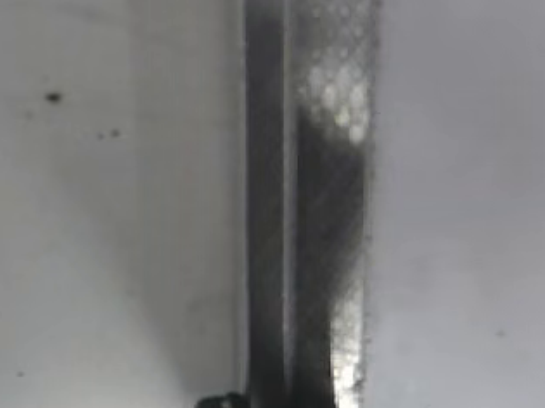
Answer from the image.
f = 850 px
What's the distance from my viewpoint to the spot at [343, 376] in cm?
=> 12.6
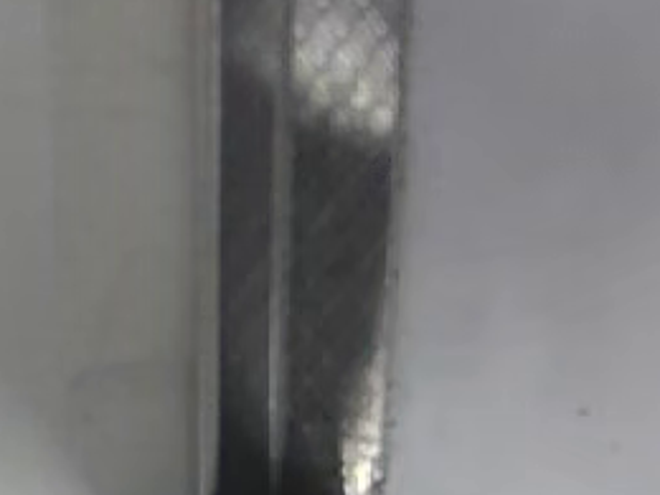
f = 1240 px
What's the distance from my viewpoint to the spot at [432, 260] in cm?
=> 11.7
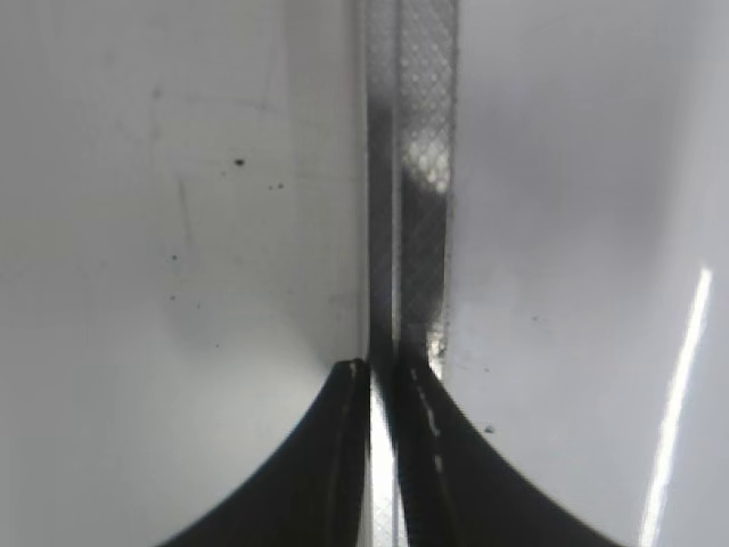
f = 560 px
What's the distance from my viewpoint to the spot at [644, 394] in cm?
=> 13.9
